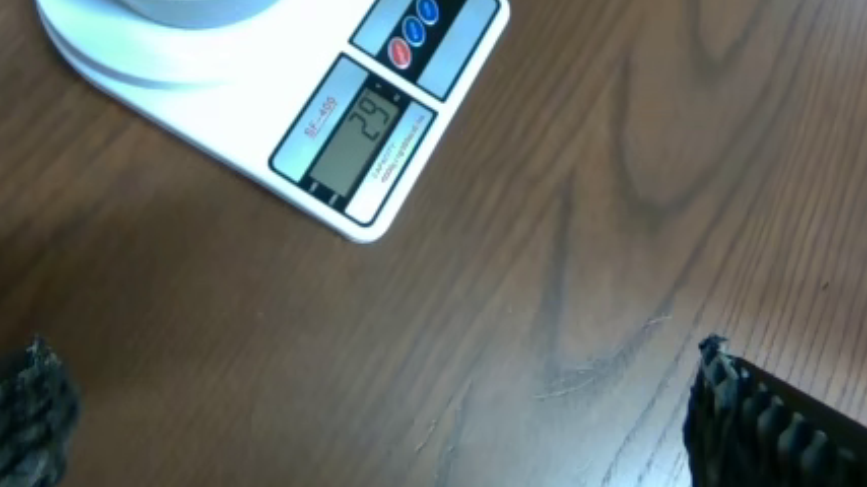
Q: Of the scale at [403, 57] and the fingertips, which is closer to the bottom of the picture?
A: the fingertips
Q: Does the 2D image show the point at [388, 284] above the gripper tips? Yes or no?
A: yes
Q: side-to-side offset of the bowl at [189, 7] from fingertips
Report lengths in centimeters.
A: 8 centimeters left
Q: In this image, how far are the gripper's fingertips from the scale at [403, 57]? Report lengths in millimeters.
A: 245 millimeters
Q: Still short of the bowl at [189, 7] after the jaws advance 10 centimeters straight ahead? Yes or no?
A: yes
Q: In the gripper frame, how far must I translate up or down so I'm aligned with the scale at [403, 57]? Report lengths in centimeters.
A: 3 centimeters down
